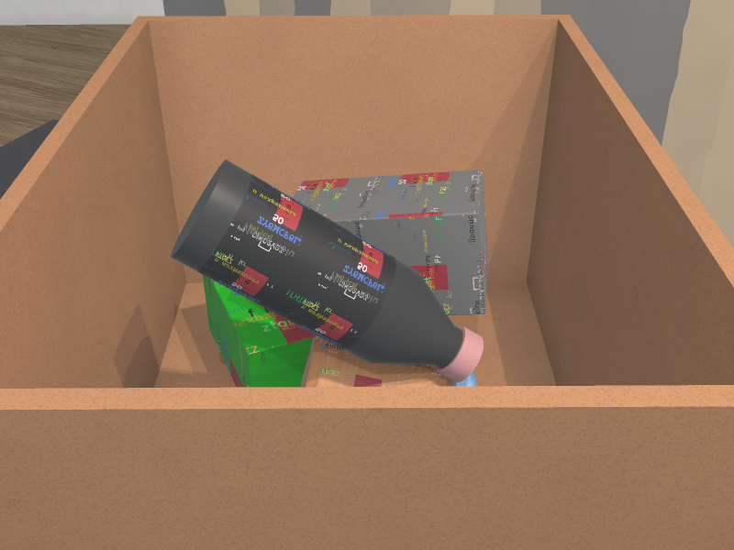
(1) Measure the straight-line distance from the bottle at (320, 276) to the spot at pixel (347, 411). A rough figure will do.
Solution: 0.18 metres
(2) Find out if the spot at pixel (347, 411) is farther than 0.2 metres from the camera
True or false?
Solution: true
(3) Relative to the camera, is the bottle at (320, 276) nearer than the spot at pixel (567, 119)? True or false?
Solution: true
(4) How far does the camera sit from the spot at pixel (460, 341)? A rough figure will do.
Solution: 0.47 metres
